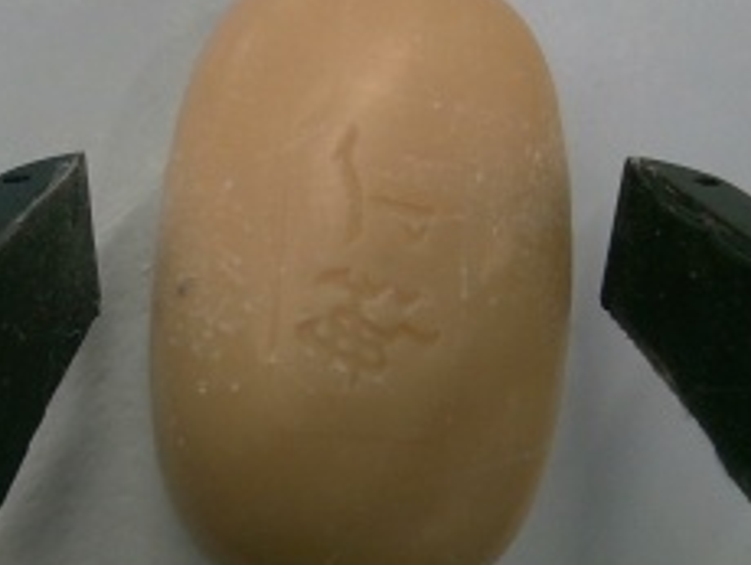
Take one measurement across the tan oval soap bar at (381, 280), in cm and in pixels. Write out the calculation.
Physical size: about 5.6 cm
Edge pixels: (159, 267), (567, 291)
Apparent size = sqrt((567 - 159)^2 + (291 - 267)^2) = 409 px
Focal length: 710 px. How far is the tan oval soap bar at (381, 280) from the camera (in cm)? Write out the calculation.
Depth = focal length * physical size / apparent size = 710 * 5.6 / 409 = 9.7 cm
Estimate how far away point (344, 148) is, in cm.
9.5
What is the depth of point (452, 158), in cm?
9.5
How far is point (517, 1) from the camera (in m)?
0.13
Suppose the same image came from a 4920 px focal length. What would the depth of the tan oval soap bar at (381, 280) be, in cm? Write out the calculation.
Depth = focal length * physical size / apparent size = 4920 * 5.6 / 409 = 67.4 cm
